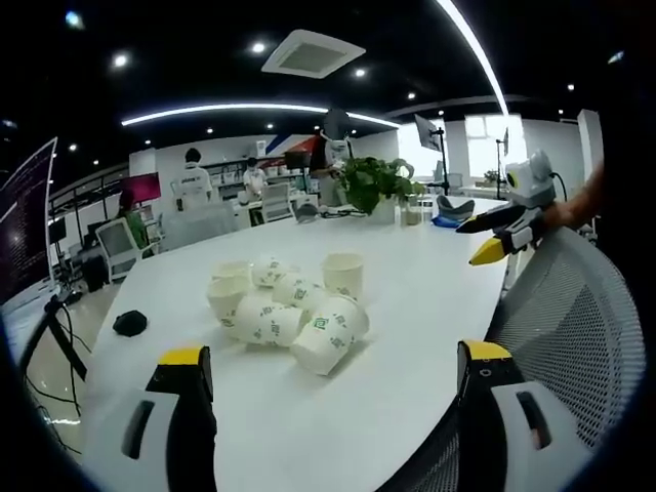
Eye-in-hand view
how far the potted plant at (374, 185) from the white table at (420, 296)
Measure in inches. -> 23 inches
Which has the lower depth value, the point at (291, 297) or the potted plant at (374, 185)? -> the point at (291, 297)
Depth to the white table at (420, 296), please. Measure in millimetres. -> 359 millimetres
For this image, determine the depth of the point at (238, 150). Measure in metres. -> 4.84 metres
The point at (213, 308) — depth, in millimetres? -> 265 millimetres
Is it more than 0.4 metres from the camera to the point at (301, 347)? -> no
